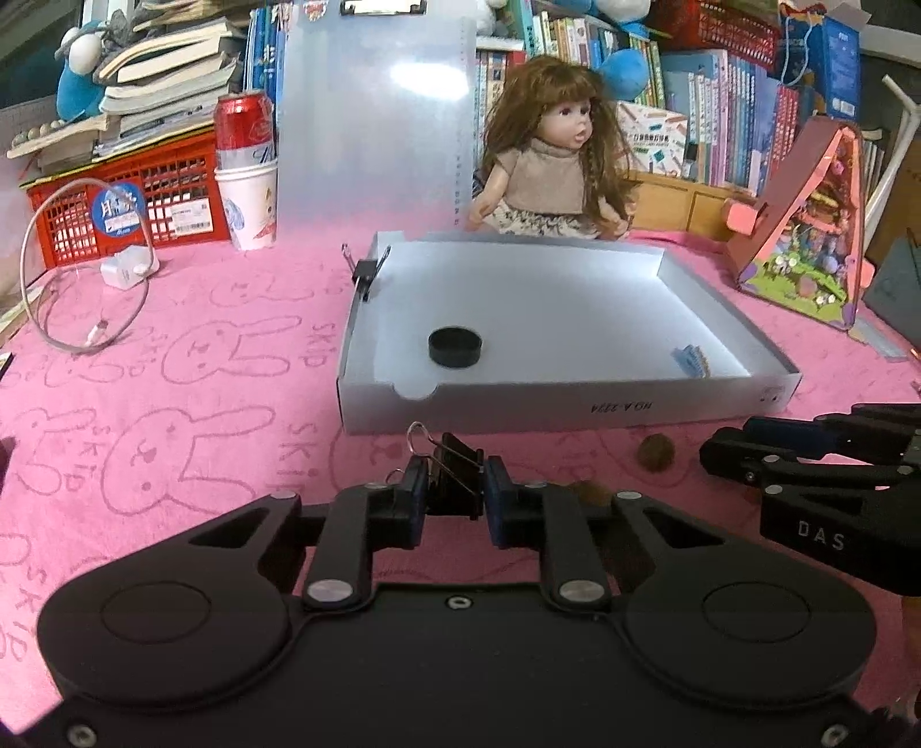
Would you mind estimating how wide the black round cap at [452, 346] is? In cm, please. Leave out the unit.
3.3
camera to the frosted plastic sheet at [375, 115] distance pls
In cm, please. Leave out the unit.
41.5
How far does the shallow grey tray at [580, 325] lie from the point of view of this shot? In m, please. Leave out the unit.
0.320
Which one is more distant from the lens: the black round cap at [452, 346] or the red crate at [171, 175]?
red crate
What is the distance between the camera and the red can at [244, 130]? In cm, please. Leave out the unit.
35.6
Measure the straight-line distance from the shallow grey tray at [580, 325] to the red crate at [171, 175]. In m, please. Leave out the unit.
0.511
